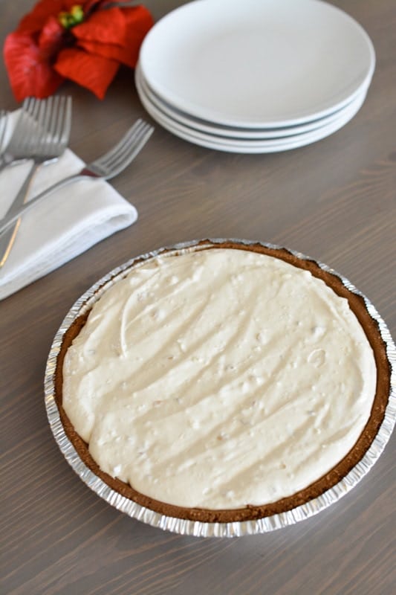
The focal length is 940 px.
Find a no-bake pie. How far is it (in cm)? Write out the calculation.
Pixel: (221, 381)
Opposite edges: (55, 393), (388, 372)
Size in the image = sqrt((388 - 55)**2 + (393 - 372)**2) = 334 px
True size ~ 21.2 cm
Distance = focal length * true size / size in the image = 940 * 21.2 / 334 = 59.7 cm
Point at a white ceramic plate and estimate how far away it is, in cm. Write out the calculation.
Pixel: (244, 143)
Opposite edges: (144, 107), (340, 127)
Size in the image = sqrt((340 - 144)**2 + (127 - 107)**2) = 197 px
True size ~ 15.8 cm
Distance = focal length * true size / size in the image = 940 * 15.8 / 197 = 75.4 cm
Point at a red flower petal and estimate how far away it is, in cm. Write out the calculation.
Pixel: (129, 40)
Opposite edges: (103, 56), (151, 16)
Size in the image = sqrt((151 - 103)**2 + (56 - 16)**2) = 62 px
True size ~ 5.4 cm
Distance = focal length * true size / size in the image = 940 * 5.4 / 62 = 81.9 cm
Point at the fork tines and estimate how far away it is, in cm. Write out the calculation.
Pixel: (126, 147)
Opposite edges: (102, 168), (149, 124)
Size in the image = sqrt((149 - 102)**2 + (168 - 124)**2) = 64 px
True size ~ 5.2 cm
Distance = focal length * true size / size in the image = 940 * 5.2 / 64 = 76.4 cm
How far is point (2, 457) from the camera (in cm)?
61.3
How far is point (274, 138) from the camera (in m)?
0.747
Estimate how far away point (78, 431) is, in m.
0.587
